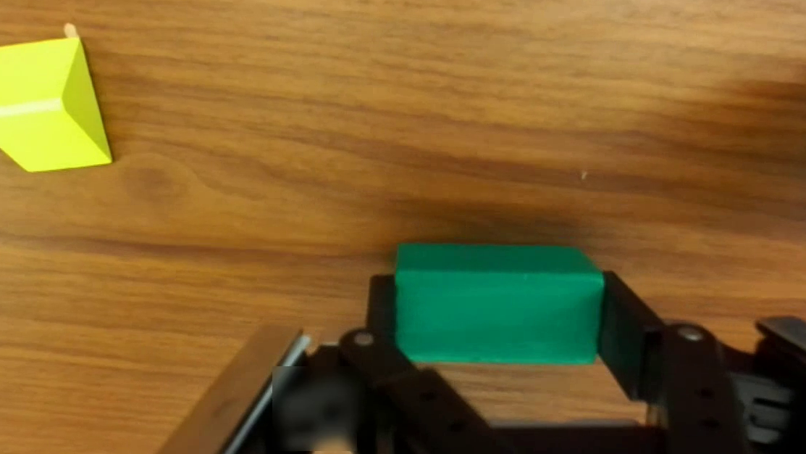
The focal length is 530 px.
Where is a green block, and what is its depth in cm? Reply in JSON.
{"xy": [497, 317], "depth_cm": 15.2}
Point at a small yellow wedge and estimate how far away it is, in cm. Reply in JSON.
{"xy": [43, 111], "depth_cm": 15.2}
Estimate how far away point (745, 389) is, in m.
0.114
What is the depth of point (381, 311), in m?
0.135
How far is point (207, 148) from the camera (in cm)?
17.4
